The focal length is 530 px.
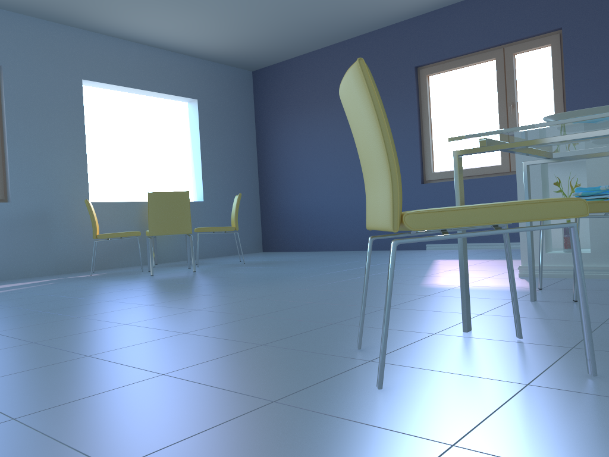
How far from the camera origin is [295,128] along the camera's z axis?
22.4ft

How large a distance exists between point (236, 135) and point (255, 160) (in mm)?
447

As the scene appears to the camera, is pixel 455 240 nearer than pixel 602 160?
No

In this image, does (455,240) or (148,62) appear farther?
(148,62)

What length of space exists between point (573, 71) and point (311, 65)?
10.1ft

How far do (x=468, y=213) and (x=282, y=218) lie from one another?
5966 mm

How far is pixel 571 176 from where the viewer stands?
9.92 ft

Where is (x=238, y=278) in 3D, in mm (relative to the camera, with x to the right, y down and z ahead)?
(-468, 354, 3755)

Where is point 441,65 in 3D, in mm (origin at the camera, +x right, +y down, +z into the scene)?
(1434, -1702, 5517)

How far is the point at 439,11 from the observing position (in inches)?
215

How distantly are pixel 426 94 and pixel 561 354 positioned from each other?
15.5ft

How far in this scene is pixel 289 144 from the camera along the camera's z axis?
22.6 feet

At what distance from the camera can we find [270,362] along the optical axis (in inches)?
54.5

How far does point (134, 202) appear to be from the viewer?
230 inches

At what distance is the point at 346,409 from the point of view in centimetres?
101

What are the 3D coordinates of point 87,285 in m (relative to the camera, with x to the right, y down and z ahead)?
(-1.58, 0.42, 3.84)

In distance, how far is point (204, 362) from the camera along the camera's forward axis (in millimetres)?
1425

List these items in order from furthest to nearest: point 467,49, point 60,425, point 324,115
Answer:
point 324,115, point 467,49, point 60,425

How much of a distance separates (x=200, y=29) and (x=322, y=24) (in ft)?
4.30

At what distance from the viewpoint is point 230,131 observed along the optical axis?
6.94 metres

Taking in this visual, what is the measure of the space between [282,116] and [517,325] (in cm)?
583

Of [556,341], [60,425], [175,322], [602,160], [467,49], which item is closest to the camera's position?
[60,425]

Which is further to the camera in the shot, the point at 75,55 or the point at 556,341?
the point at 75,55
